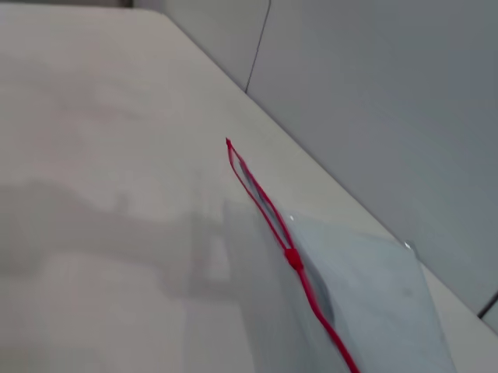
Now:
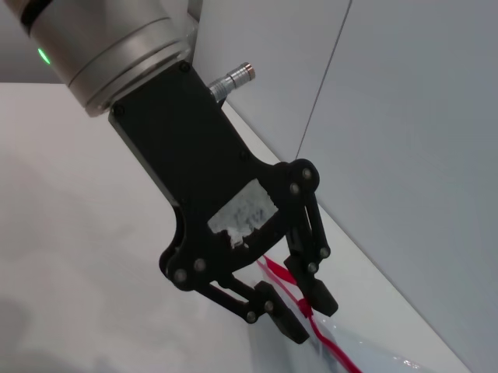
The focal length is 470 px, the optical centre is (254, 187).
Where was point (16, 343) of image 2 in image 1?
out of view
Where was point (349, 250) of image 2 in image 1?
[305, 160]
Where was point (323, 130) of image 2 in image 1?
[274, 38]
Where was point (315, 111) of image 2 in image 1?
[265, 18]
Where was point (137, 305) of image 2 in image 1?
[81, 211]
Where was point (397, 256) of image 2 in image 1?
[352, 160]
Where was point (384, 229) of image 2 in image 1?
[339, 135]
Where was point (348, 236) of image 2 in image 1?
[303, 148]
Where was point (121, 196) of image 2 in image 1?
[58, 109]
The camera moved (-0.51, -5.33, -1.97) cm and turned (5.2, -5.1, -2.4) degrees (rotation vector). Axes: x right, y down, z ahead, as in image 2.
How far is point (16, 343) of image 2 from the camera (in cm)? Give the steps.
Same point in image 1: out of view, so can't triangulate
Estimated depth ~ 35.6 cm
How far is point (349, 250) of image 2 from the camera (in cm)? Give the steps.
Same point in image 1: (305, 160)
Lens distortion: small
Corrected for the turn = (305, 160) rotated by (-5.2, 5.1, 2.4) degrees = (348, 206)
Shift in y = 206 - 250 = -44 px
Pixels from centre = 206 - 187 = 19 px
Depth = (focal length * move down - pixels from centre * move ahead) / shift = (470 * (-5.33) - 19 * (-1.97)) / (-44) = (-2505.1 - (-37.43)) / (-44) = -2467.67 / (-44) = 56.1 cm
